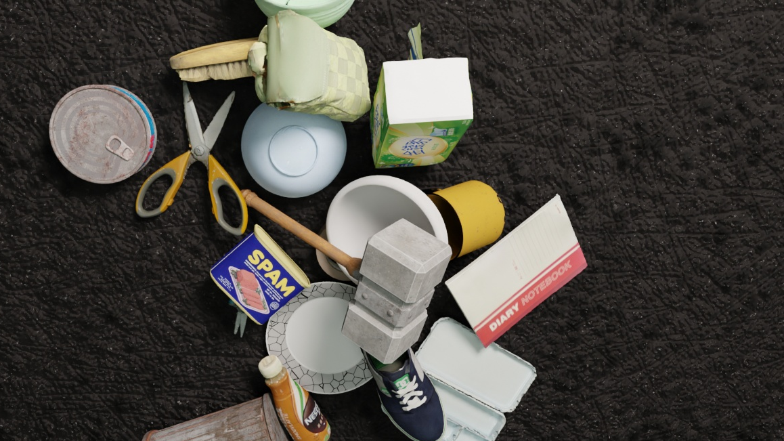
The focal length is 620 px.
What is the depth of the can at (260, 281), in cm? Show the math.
Edges: (233, 248), (285, 304)
Physical size across the view ≈ 11.0 cm
Size in the image = √((285 - 233)² + (304 - 248)²) = 76 px
Distance from the camera = focal length · physical size / size in the image = 620 · 11.0 / 76 = 89.7 cm
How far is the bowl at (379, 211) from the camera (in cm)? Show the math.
Edges: (326, 235), (444, 220)
Physical size across the view ≈ 16.3 cm
Size in the image = √((444 - 326)² + (235 - 220)²) = 119 px
Distance from the camera = focal length · physical size / size in the image = 620 · 16.3 / 119 = 84.9 cm
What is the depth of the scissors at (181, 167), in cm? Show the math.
Edges: (233, 91), (233, 234)
Physical size across the view ≈ 20.0 cm
Size in the image = 234 - 91 = 143 px
Distance from the camera = focal length · physical size / size in the image = 620 · 20.0 / 143 = 86.7 cm
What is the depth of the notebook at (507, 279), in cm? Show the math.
Edges: (464, 315), (573, 230)
Physical size across the view ≈ 20.7 cm
Size in the image = √((573 - 464)² + (315 - 230)²) = 138 px
Distance from the camera = focal length · physical size / size in the image = 620 · 20.7 / 138 = 93.0 cm
